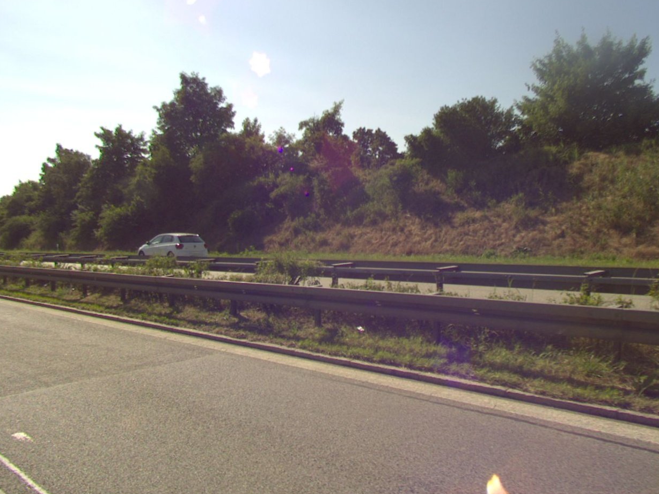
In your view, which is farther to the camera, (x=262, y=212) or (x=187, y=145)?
(x=187, y=145)

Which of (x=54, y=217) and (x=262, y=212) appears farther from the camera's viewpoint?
(x=54, y=217)

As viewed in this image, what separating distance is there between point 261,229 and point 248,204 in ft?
13.3

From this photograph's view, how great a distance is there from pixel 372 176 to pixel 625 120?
605 inches

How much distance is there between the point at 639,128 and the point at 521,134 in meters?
6.37

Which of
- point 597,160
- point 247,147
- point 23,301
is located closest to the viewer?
point 23,301

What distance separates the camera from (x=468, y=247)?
85.3 feet

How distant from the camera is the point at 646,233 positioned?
71.4ft

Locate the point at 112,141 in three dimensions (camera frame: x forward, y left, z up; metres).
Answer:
(60.74, 24.63, 11.71)

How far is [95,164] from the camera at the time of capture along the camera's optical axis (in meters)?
61.7

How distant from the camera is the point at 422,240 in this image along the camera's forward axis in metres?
28.2

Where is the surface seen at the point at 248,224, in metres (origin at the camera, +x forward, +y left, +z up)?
(38.29, 5.76, 1.57)

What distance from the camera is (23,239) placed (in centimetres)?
7059

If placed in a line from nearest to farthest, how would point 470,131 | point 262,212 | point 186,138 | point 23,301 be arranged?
point 23,301, point 470,131, point 262,212, point 186,138

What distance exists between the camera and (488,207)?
92.2 feet

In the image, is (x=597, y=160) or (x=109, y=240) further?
(x=109, y=240)

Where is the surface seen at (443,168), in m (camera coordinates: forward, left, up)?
(32.89, -6.99, 4.75)

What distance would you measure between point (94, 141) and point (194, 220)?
2501cm

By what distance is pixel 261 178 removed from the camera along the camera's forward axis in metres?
42.2

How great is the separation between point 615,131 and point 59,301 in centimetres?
2806

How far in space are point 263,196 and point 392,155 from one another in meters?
10.2

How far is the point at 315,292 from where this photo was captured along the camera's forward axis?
7338 mm

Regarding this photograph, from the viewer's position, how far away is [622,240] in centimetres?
2201
